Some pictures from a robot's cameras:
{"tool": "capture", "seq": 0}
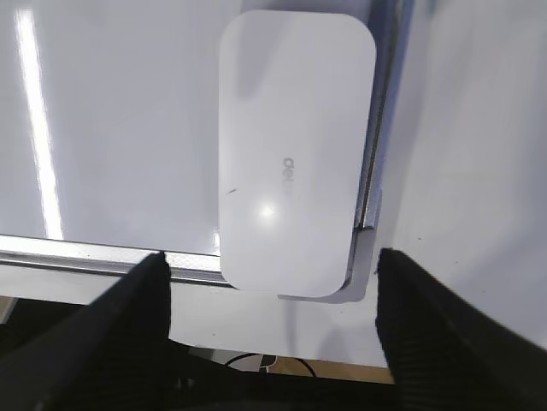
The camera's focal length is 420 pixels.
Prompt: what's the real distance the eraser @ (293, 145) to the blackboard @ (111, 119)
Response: 10.1 cm

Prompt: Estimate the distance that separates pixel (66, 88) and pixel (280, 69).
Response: 11.5 cm

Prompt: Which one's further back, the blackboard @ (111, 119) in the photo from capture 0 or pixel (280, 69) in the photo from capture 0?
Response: The blackboard @ (111, 119) in the photo from capture 0

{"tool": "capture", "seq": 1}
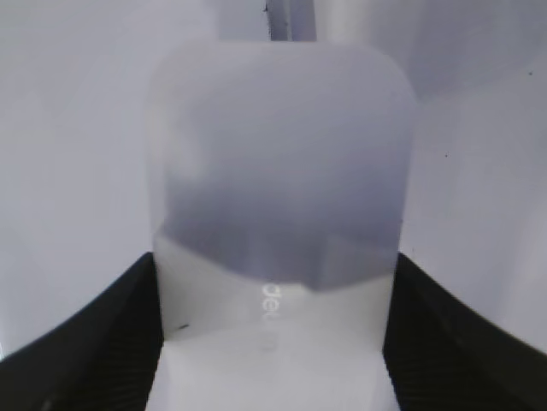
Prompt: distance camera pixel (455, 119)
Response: 27.5 cm

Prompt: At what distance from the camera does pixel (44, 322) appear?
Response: 25.9 cm

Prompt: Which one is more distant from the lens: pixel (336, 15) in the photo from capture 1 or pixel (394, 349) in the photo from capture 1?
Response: Pixel (336, 15) in the photo from capture 1

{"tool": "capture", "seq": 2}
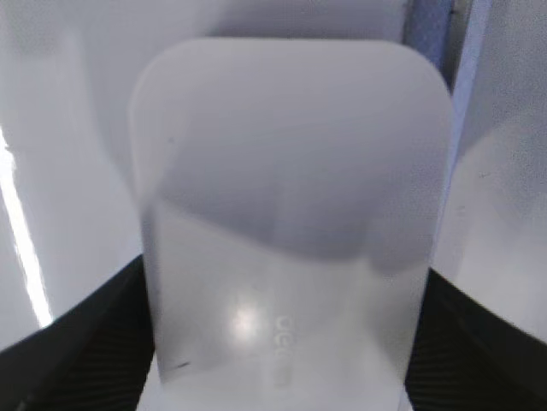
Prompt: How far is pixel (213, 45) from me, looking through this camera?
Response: 7.9 cm

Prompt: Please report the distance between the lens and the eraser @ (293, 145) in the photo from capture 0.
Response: 18.0 cm

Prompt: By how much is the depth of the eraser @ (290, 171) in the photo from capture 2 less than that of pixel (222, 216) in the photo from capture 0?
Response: 10.5 cm

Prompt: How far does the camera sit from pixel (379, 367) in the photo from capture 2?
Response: 10.7 cm

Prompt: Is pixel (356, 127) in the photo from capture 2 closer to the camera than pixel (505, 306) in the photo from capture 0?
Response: Yep

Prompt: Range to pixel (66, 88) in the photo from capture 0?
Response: 21.3 cm

